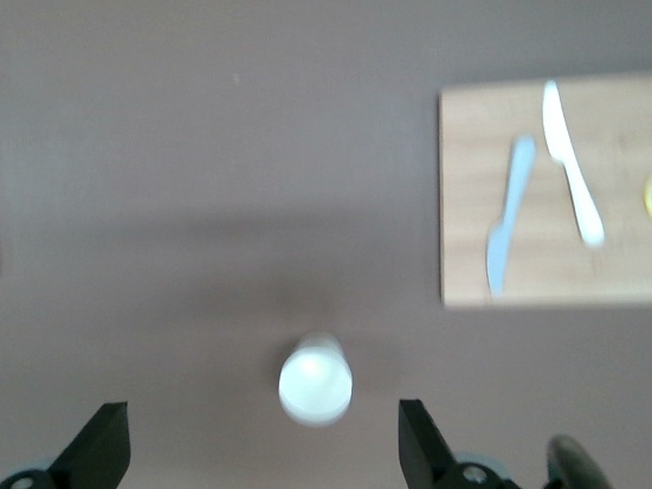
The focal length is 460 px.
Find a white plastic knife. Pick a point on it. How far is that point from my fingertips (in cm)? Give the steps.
Where the fingertips would meet: at (263, 407), depth ~ 16.4 cm
White plastic knife: at (555, 127), depth ~ 48.8 cm
Ahead = object depth - fingertip depth = 48.8 - 16.4 = 32.4 cm
Right of the fingertips ~ 29.2 cm
Down from the fingertips ~ -18.2 cm
Straight-line distance = sqrt(ahead**2 + right**2 + down**2) = sqrt(32.4**2 + 29.2**2 + (-18.2)**2) = 47.3 cm
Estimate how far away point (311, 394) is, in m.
0.488
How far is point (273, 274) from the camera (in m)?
0.551
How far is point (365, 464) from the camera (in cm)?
57.2
